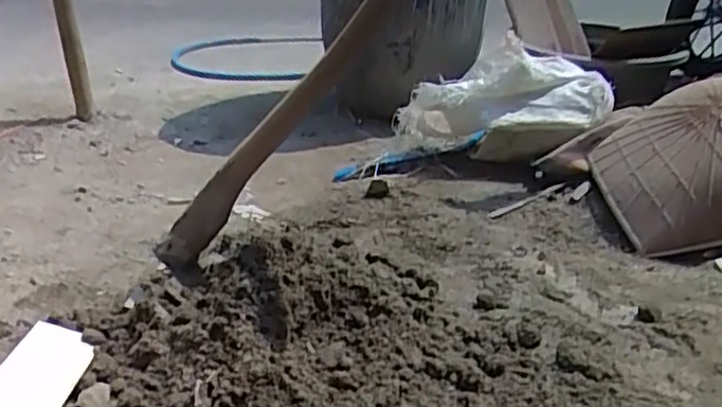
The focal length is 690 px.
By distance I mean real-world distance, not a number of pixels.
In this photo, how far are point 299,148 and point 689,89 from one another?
1.006 meters

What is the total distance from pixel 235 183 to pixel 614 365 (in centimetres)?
62.0

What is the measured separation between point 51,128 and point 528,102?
1351mm

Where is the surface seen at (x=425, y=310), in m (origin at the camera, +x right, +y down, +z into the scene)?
(0.098, 0.162, 1.059)

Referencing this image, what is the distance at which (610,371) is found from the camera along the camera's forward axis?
1.020 m

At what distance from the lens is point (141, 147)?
1.901 meters

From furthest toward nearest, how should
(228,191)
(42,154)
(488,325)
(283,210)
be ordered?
(42,154)
(283,210)
(488,325)
(228,191)

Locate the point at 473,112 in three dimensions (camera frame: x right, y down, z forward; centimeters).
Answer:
(27.0, -21.7, 166.1)

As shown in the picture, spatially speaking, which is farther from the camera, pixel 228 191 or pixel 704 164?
pixel 704 164

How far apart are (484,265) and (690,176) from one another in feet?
1.445

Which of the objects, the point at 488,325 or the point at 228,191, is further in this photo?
the point at 488,325

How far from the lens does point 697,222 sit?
1.330 m

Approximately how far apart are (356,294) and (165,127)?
1.338 m

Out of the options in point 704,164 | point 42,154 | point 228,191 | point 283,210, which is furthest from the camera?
point 42,154

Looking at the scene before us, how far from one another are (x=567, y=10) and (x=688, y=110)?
3.113 feet

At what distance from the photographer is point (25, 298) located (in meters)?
1.105

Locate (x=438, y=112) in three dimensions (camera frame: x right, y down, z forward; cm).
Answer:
(18.7, -21.7, 166.4)

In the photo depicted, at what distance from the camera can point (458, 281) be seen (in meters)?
1.289

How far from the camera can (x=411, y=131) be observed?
72.83 inches

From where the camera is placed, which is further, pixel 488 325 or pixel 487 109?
pixel 487 109

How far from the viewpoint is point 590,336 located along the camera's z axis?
113.0 centimetres

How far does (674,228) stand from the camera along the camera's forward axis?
135.0cm

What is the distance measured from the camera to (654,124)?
4.799ft
